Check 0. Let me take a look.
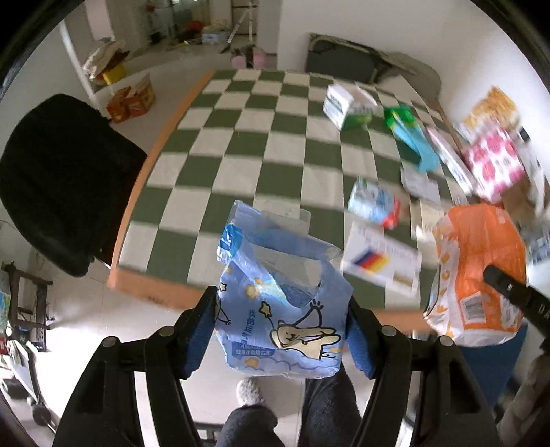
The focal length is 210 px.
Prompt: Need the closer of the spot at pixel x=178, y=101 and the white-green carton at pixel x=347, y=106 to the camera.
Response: the white-green carton at pixel x=347, y=106

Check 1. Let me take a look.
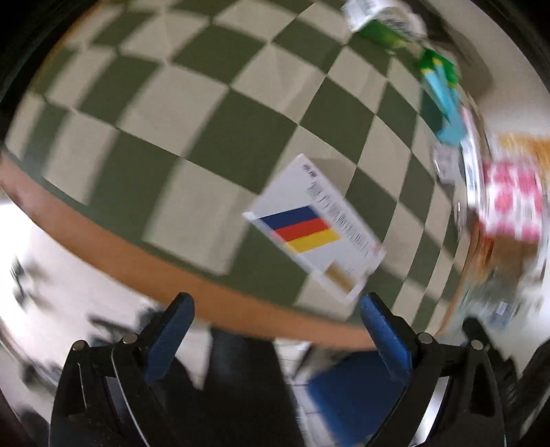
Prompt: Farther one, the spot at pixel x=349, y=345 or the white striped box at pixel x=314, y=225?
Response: the spot at pixel x=349, y=345

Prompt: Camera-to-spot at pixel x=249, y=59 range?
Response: about 137 mm

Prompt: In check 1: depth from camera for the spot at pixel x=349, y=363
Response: about 623 mm

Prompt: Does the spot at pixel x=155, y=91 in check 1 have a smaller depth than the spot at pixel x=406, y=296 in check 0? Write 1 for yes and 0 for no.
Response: 1

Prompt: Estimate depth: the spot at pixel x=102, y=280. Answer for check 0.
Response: about 942 mm

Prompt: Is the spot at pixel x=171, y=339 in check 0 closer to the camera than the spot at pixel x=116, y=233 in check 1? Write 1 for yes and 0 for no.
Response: 1

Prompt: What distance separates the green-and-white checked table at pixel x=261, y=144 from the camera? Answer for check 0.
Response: about 370 mm

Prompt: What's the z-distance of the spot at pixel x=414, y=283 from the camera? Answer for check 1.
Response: about 223 mm

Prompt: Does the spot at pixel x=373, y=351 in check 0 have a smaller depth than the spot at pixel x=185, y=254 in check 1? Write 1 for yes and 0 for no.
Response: 1

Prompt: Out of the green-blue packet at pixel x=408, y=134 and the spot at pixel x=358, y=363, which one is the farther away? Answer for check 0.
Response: the green-blue packet at pixel x=408, y=134

